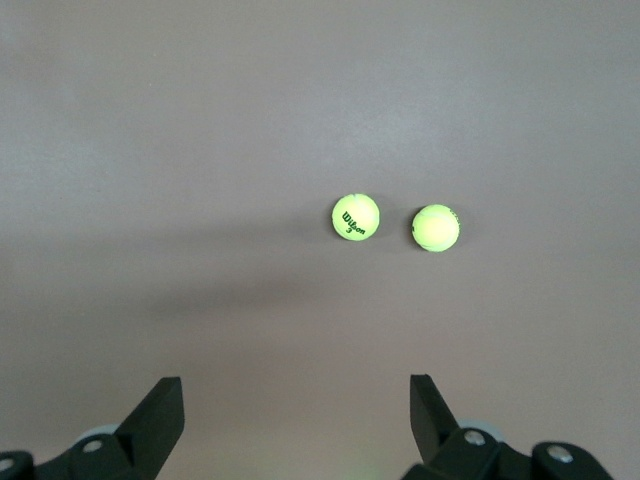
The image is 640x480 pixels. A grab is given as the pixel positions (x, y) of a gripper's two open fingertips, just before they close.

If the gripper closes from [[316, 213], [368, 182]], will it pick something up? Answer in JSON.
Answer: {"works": false, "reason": "slips"}

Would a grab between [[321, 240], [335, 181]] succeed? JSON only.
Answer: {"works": false, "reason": "slips"}

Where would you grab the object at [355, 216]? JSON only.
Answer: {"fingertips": [[330, 233], [380, 199]]}

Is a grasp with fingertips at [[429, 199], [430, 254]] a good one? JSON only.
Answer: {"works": true}

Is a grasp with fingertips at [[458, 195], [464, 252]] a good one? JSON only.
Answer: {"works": false, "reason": "slips"}

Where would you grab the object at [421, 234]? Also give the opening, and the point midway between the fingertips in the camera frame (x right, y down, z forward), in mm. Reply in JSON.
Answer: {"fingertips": [[418, 252], [448, 200]], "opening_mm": 87, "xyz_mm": [161, -22, 562]}

